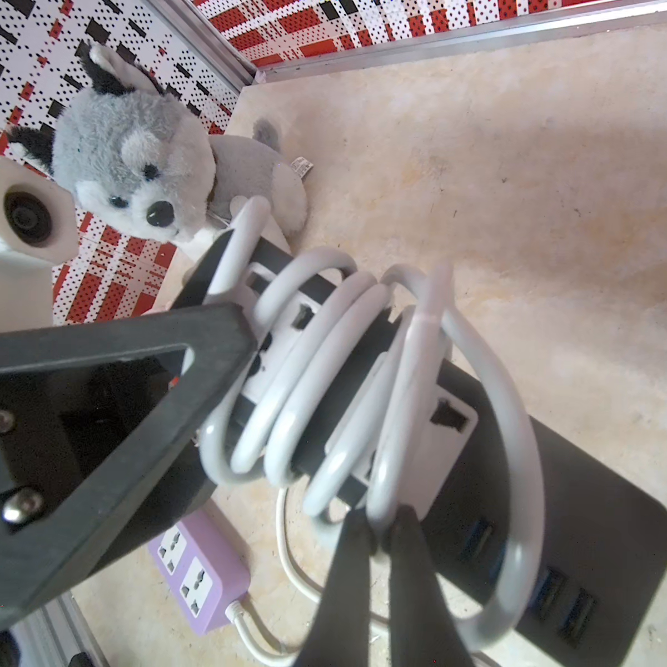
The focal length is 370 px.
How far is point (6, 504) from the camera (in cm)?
8.7
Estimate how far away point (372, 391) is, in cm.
9.9
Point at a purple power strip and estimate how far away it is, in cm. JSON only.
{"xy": [197, 559], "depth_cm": 34.6}
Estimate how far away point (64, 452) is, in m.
0.101
